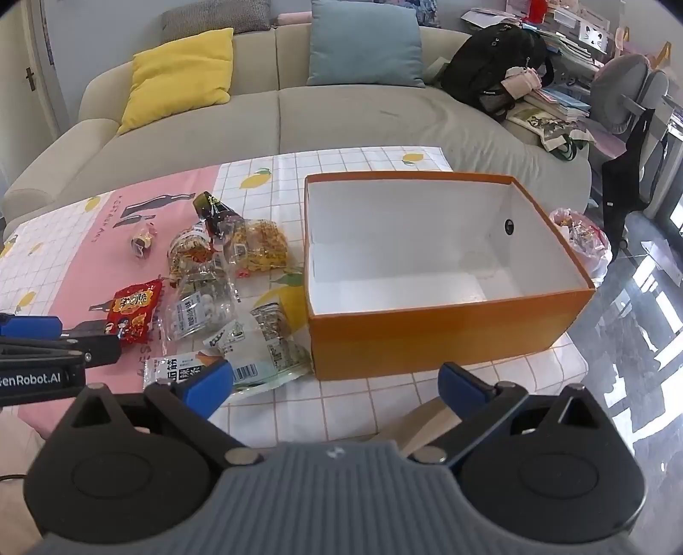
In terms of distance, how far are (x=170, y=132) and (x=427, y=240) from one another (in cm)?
81.5

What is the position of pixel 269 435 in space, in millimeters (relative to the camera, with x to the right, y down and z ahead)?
(-65, 143, 284)

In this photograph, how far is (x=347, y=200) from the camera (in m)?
0.401

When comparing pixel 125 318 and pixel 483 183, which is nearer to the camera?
pixel 125 318

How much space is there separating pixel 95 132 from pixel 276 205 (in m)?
1.068

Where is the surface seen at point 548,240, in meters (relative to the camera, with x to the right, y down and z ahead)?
(0.257, -0.058, 0.325)

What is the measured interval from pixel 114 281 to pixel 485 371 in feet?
1.769

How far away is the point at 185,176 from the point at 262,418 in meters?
0.556

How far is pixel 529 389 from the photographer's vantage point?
0.307 meters

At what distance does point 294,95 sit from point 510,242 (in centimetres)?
88.4

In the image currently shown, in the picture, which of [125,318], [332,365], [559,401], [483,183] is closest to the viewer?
[559,401]

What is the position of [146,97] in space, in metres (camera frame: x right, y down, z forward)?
(-0.687, -0.686, 0.848)

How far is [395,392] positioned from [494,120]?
967 millimetres

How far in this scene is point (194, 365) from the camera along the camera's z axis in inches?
12.64

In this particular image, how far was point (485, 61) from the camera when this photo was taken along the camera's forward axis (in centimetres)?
80.6

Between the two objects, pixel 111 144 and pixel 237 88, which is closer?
pixel 111 144

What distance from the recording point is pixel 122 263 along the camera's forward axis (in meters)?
0.443

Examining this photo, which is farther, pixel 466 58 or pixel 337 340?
pixel 466 58

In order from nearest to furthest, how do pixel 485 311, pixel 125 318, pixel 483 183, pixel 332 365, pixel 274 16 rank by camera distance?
pixel 485 311, pixel 332 365, pixel 125 318, pixel 483 183, pixel 274 16

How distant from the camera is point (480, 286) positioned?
0.403m

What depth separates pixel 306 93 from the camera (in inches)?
37.45

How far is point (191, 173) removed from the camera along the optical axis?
2.059 ft

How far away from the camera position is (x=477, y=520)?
3.6 cm
